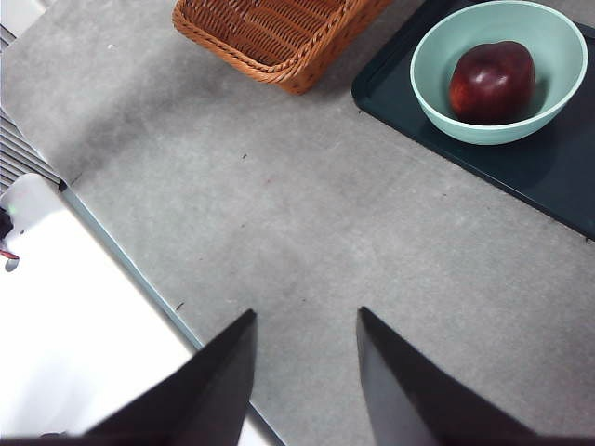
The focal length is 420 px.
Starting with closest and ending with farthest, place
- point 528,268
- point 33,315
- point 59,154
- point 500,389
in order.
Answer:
1. point 500,389
2. point 528,268
3. point 33,315
4. point 59,154

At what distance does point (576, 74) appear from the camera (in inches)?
11.61

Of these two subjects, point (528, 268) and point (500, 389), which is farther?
point (528, 268)

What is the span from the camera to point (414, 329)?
31.0 centimetres

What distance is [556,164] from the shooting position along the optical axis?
32.4 cm

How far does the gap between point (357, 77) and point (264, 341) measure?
26.4cm

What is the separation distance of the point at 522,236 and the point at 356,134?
0.549 ft

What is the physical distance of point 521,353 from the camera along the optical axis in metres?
0.28

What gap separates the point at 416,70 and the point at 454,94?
1.40 inches

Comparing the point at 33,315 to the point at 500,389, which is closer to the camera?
the point at 500,389

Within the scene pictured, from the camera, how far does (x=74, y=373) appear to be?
1.257 feet

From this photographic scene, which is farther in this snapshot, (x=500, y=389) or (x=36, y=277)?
(x=36, y=277)

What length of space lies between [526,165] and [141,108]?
0.41 m

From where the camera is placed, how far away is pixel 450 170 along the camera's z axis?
0.35m

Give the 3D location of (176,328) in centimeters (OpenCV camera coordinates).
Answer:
(-11.4, 9.5, 37.3)

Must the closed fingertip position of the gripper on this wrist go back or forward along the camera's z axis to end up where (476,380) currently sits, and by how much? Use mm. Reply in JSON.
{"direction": "forward", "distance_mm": 162}

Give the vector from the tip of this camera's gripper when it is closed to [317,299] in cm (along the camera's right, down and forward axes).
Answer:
(0.9, 3.4, 21.7)

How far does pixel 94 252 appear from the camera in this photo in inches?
17.10

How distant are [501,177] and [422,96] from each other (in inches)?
3.52

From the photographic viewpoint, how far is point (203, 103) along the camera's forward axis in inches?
18.54

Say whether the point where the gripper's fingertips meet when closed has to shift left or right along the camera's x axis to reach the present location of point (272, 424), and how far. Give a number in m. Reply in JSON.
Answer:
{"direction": "left", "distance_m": 0.025}

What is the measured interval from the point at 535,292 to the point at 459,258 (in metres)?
0.05

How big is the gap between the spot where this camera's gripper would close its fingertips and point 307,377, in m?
0.21

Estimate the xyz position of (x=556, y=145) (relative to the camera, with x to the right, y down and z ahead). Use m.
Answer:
(0.197, -0.060, 0.331)

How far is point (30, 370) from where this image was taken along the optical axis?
0.40 metres

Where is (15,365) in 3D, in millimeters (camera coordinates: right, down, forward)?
(-281, 140, 407)

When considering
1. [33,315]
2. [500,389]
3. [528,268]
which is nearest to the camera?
[500,389]
